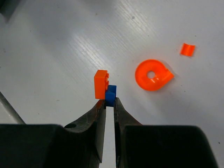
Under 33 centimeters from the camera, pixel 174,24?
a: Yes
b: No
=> a
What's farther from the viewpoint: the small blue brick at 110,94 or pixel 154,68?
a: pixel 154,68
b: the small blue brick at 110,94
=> a
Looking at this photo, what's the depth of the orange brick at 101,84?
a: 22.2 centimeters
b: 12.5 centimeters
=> b
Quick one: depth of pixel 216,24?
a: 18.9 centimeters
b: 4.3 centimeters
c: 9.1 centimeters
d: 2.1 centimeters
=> a
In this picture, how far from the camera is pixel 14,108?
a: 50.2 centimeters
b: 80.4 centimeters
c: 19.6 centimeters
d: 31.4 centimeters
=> d
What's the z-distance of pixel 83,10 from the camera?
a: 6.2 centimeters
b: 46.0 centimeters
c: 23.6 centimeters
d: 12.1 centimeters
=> c
